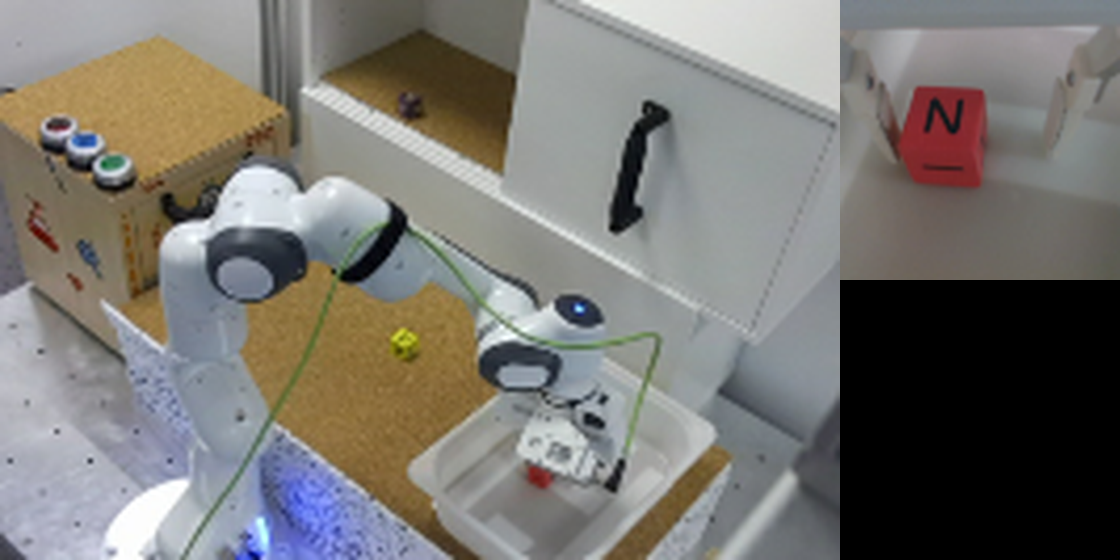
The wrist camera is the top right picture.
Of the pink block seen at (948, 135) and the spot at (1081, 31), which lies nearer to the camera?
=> The pink block seen at (948, 135).
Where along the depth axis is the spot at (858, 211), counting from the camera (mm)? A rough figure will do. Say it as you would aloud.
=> One hundred seventy-nine millimetres.
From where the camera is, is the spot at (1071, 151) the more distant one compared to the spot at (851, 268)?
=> Yes.
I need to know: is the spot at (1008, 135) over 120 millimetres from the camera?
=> Yes.
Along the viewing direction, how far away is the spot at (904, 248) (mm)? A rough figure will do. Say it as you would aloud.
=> One hundred seventy millimetres.
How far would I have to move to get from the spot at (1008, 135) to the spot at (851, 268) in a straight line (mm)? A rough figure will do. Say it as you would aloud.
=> One hundred five millimetres.
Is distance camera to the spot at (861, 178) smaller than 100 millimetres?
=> No.
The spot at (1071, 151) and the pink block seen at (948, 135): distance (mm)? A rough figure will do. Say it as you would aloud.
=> Seventy-nine millimetres.
